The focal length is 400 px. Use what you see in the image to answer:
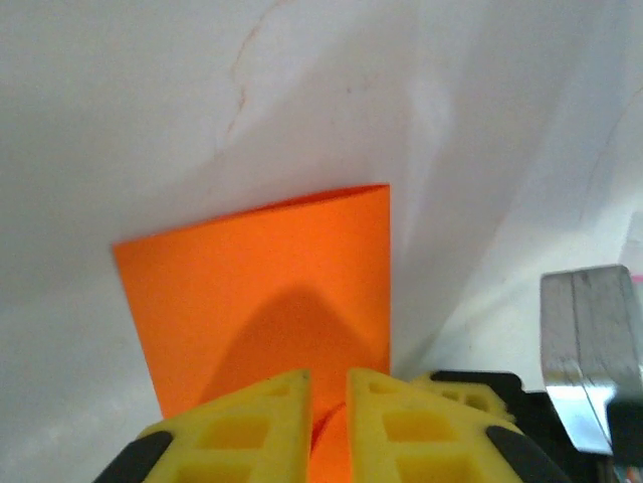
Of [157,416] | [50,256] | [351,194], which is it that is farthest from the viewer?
[351,194]

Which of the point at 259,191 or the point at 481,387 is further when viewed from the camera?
the point at 481,387

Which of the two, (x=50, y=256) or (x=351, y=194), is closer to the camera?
(x=50, y=256)

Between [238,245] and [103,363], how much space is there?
54mm

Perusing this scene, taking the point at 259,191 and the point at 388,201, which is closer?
the point at 259,191

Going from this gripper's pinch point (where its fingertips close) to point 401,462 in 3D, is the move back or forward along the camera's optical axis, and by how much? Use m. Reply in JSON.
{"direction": "back", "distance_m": 0.036}

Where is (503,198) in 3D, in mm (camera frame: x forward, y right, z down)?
(224, 104, -24)

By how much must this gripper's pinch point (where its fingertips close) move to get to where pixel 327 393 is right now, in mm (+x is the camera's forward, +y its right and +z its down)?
(78, 1, 31)

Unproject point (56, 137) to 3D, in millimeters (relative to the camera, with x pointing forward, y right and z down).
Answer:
(100, -68, -27)

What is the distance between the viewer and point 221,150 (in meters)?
0.13

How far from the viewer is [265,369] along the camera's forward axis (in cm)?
15.2

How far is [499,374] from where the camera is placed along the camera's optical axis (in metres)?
0.17

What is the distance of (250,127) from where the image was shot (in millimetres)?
130

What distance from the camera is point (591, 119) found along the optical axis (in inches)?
10.50

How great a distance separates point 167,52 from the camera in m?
0.11

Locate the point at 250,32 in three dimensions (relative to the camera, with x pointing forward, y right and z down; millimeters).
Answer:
(123, -22, -65)

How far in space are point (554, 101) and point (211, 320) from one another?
0.23 m

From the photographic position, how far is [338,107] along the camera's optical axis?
14.7 centimetres

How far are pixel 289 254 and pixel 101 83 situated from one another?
0.257 ft

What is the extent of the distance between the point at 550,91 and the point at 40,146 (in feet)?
0.82

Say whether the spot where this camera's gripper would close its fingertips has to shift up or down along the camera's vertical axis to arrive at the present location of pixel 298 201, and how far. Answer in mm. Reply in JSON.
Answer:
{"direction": "up", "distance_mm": 49}

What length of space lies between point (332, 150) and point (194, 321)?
3.10 inches

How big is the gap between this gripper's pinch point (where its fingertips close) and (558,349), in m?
0.06

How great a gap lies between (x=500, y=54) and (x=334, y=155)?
114 mm

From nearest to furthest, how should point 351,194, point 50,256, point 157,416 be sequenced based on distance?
point 50,256 → point 157,416 → point 351,194

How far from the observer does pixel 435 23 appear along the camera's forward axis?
16.7 cm

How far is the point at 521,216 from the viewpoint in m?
0.24
